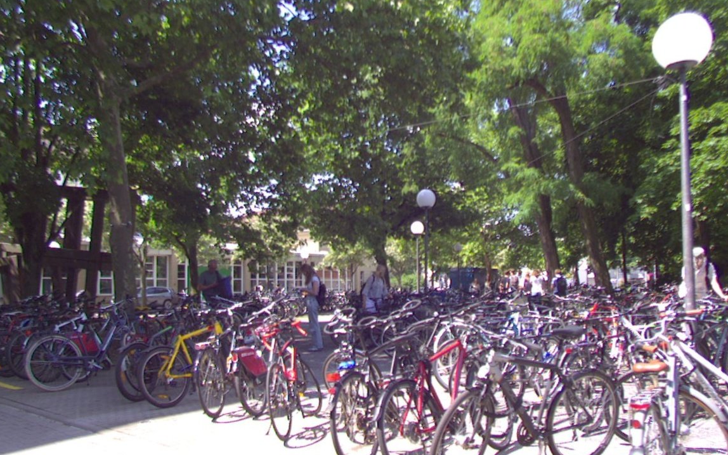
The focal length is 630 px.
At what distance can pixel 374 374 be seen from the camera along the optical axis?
942 cm

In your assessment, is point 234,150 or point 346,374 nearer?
point 346,374

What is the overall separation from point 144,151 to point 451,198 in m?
23.3

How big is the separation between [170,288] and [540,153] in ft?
105

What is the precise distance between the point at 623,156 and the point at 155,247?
2182 centimetres

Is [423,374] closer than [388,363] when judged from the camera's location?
Yes

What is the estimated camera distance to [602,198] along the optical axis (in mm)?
23185

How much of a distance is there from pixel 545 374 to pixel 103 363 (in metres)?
6.27

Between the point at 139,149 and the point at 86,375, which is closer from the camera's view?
the point at 86,375

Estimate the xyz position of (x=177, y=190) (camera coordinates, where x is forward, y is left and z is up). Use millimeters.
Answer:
(19488, 5720, 1104)

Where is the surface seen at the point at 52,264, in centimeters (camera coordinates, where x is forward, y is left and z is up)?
(1960, 976, -115)

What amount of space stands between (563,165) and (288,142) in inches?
568

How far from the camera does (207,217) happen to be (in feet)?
61.6

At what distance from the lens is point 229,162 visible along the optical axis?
65.4 feet

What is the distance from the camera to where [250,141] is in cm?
1939

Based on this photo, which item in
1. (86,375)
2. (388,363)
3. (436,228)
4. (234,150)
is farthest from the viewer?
(436,228)

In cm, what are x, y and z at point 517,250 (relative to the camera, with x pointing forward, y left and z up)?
(5040, -1216, -178)

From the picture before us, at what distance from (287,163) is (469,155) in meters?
13.0

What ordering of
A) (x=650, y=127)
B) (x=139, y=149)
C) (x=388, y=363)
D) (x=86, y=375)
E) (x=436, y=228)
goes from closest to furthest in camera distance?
(x=86, y=375)
(x=388, y=363)
(x=139, y=149)
(x=650, y=127)
(x=436, y=228)

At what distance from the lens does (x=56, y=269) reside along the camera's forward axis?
1949 centimetres

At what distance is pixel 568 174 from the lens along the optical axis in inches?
1085

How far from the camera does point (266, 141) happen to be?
1766cm

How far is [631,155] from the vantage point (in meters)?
24.8
